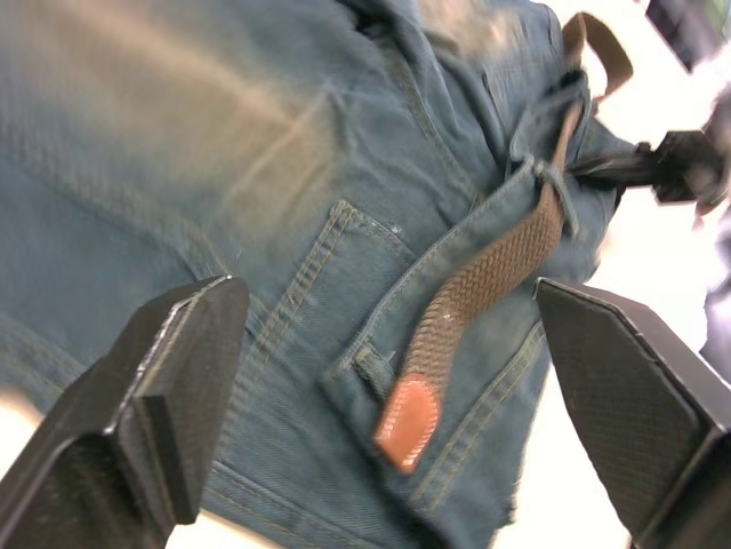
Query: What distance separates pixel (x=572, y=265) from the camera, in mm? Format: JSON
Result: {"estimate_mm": 321}
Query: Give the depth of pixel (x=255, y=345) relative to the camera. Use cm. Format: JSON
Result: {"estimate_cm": 21.2}
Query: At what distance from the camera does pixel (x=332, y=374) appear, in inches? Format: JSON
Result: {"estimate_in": 8.6}
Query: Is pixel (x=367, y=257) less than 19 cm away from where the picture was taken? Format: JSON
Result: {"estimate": false}
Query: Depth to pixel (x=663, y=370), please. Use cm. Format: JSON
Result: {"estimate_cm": 6.4}
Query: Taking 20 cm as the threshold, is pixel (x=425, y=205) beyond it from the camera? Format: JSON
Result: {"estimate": true}
